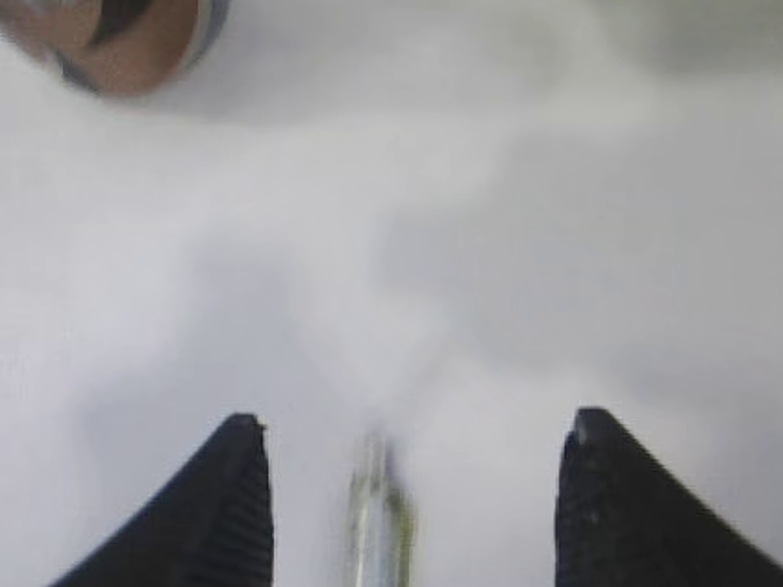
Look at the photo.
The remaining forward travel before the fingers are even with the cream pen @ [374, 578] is 7.0 cm.
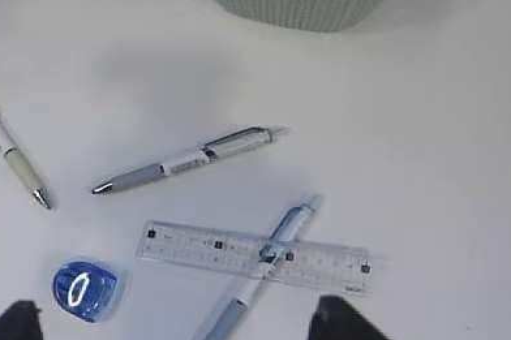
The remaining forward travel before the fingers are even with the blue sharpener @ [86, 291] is 26.8 cm.
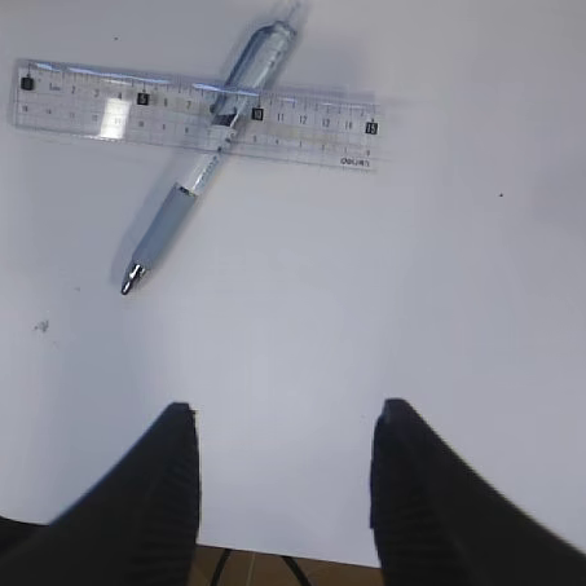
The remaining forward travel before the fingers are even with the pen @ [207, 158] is 18.0 cm.
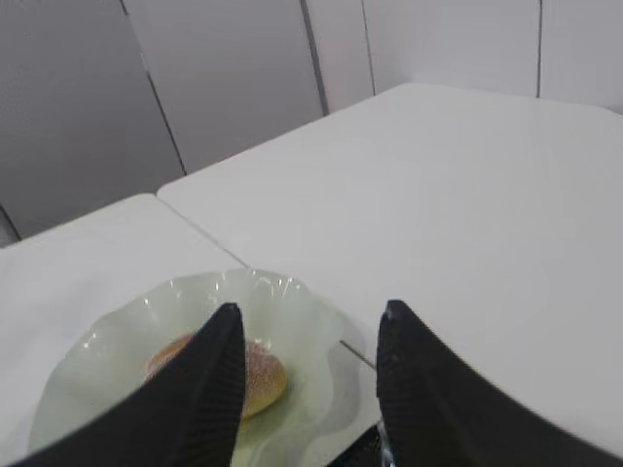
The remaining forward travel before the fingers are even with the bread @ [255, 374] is 16.4 cm.
